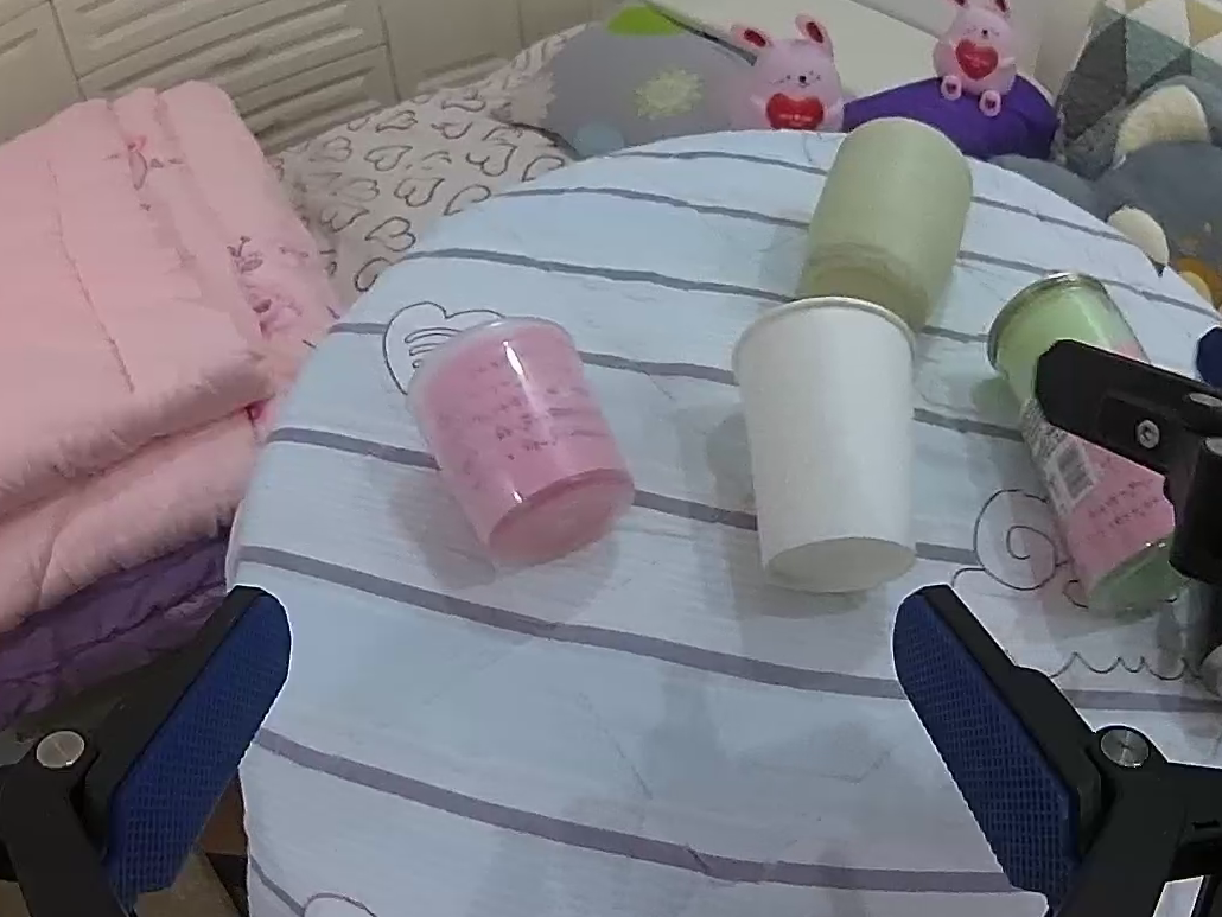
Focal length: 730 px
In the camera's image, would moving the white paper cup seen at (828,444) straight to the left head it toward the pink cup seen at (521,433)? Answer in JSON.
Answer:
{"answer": "yes"}
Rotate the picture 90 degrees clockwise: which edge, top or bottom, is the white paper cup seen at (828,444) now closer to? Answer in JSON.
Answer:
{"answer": "bottom"}
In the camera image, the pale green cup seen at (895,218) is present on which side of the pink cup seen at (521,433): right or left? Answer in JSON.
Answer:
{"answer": "right"}
